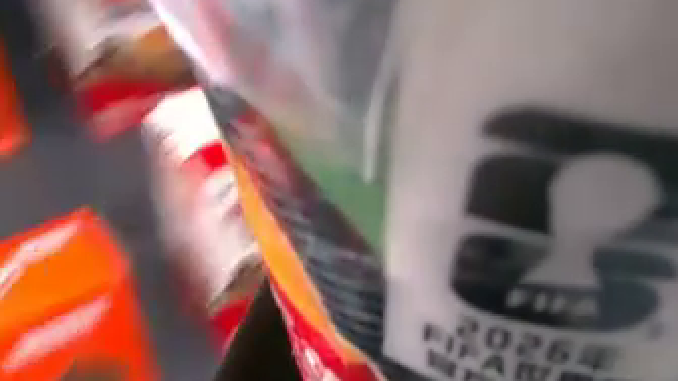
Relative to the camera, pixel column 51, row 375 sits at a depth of 26.6 cm.
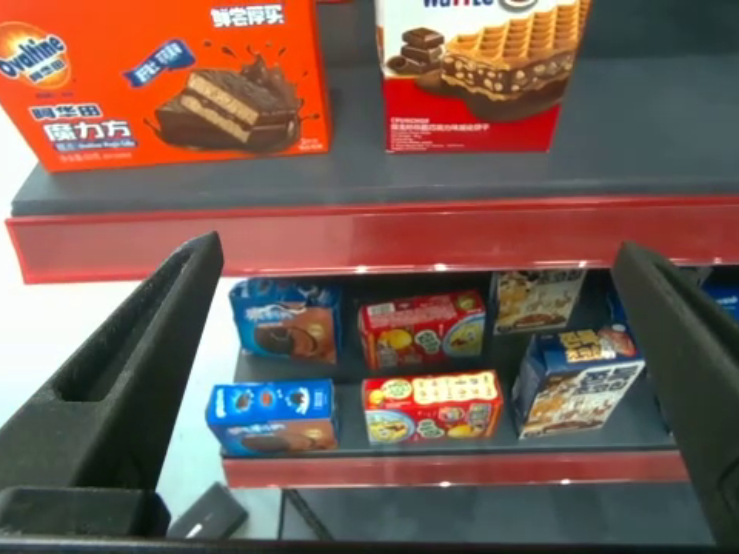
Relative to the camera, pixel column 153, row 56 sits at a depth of 25.2 cm.
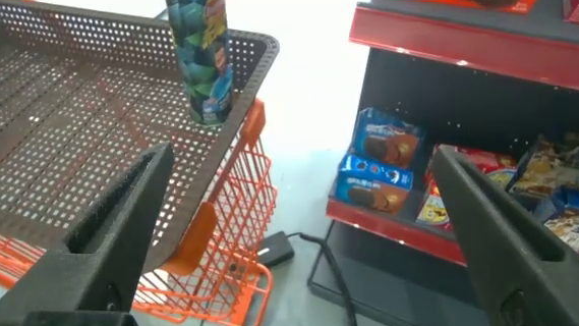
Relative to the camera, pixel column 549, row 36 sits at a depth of 35.8 cm.
